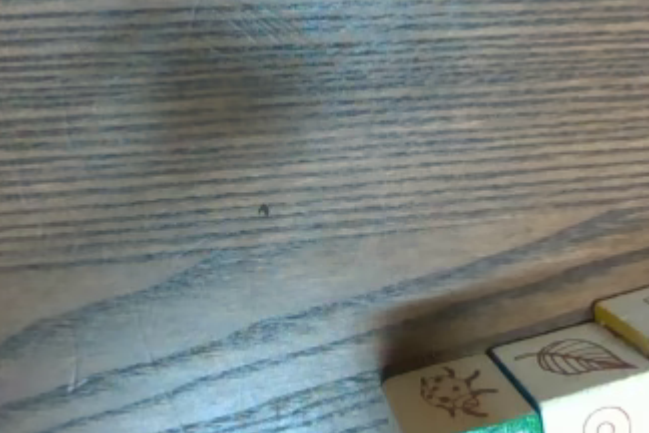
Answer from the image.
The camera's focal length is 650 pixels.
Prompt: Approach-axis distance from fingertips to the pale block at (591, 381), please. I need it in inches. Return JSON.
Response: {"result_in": 1.6}

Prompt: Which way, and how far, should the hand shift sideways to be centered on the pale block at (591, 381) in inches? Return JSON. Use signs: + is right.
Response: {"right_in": 2.4}

